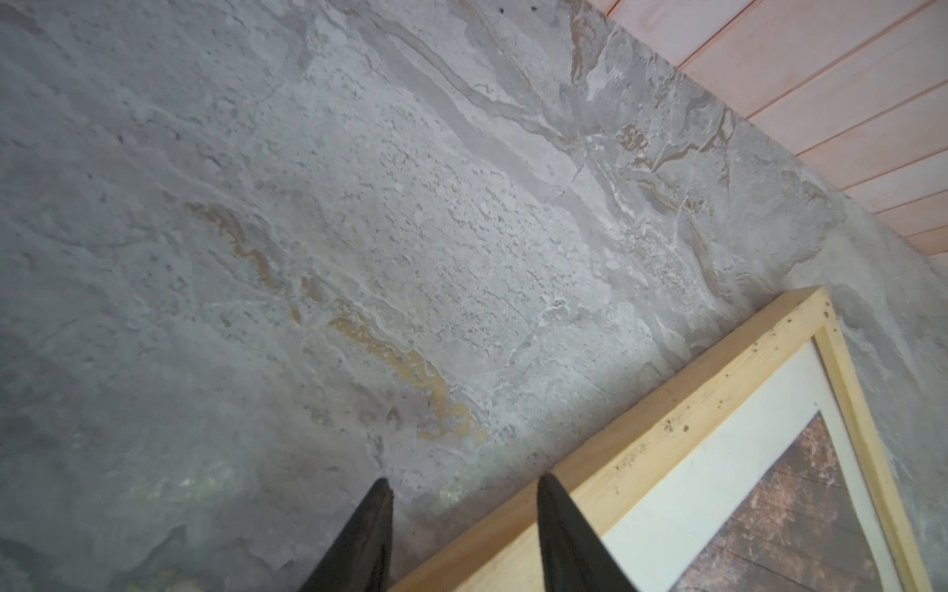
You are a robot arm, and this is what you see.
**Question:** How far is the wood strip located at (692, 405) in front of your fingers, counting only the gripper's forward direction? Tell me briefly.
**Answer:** Around 5.5 cm forward.

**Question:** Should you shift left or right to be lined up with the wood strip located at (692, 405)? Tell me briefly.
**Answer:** Looks like right.

